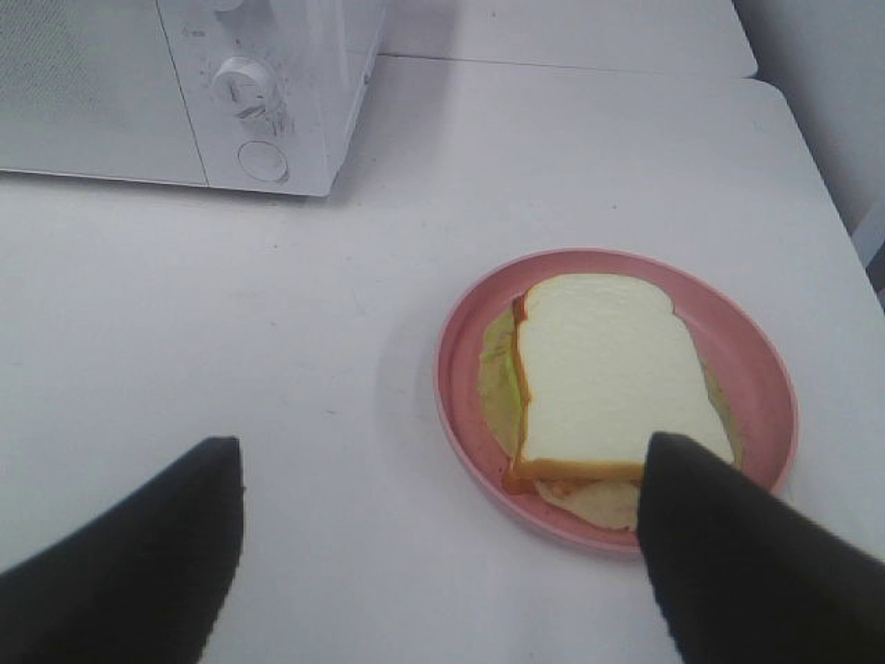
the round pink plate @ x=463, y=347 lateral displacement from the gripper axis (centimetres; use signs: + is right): 1.9
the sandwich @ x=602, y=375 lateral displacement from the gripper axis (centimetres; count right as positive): 9.3
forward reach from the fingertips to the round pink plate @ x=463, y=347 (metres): 0.292
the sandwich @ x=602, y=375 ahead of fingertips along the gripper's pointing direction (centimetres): 24.0
